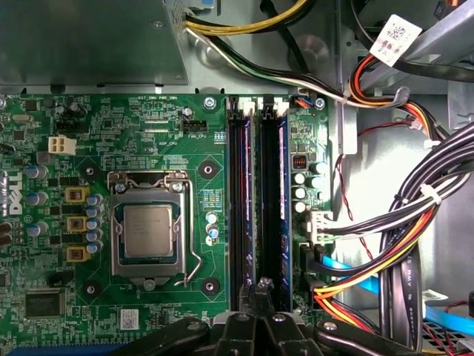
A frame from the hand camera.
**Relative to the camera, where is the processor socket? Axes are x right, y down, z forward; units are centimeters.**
(-5.4, 3.0, 18.2)

